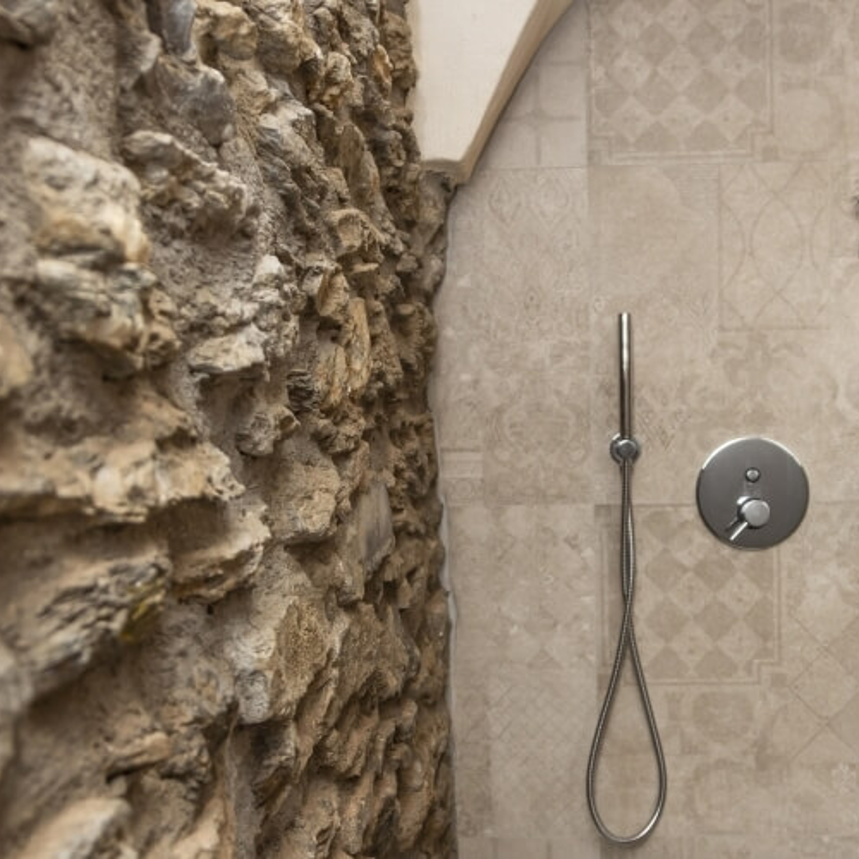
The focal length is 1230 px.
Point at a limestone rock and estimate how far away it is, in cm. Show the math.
Location: (88, 617)
Edges: (26, 667), (164, 557)
Size in pixels = sqrt((164 - 26)^2 + (667 - 557)^2) = 176 px
Real size: about 14.2 cm
Depth = focal length * real size / size in pixels = 1230 * 14.2 / 176 = 99.2 cm
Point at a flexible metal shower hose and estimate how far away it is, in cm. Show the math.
Location: (615, 677)
Edges: (626, 457), (626, 842)
Size in pixels = 842 - 457 = 385 px
Real size: about 67.6 cm
Depth = focal length * real size / size in pixels = 1230 * 67.6 / 385 = 216.0 cm
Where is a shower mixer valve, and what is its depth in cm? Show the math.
Location: (753, 493)
Edges: (741, 438), (763, 547)
Size in pixels = sqrt((763 - 741)^2 + (547 - 438)^2) = 111 px
Real size: about 19.4 cm
Depth = focal length * real size / size in pixels = 1230 * 19.4 / 111 = 215.0 cm
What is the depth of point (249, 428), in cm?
124.6
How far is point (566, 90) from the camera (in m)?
2.159
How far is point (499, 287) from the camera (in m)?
2.179
